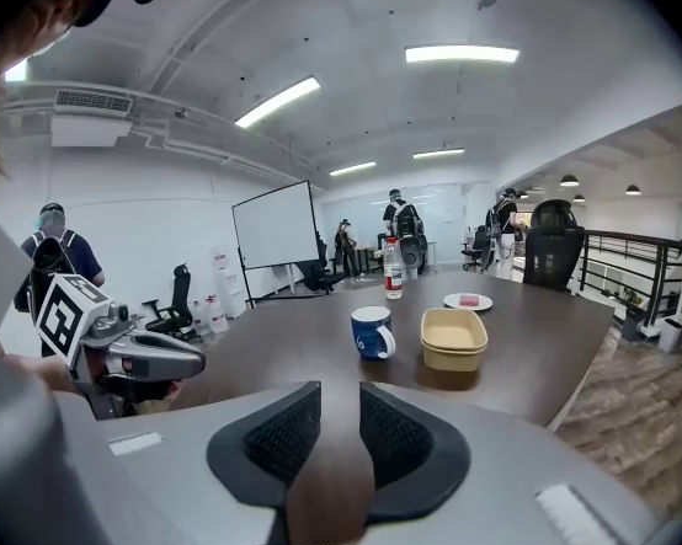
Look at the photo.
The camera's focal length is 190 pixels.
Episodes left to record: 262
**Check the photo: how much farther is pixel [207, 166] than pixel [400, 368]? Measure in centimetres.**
Depth difference is 248 cm.

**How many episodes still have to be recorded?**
262 episodes

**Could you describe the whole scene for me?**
A dark table in a bright, white-walled office holds a blue mug, a tan rectangular container, a bottle with a red cap and label, and a white plate with a small pinkish item on it. Two black gripper jaws reach in from the bottom, and another gripper with a black-and-white marker cube is on the left. Behind the table are several people wearing backpacks, some black office chairs and a whiteboard on a stand.

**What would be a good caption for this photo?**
A gripper faces a table of everyday items in a busy white office.

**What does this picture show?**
It shows a gripper's view of a dark table with a mug, a container, a bottle and a plate on it, in an office where several people are standing in the background.

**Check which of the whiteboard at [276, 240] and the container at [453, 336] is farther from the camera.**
Probably the whiteboard.

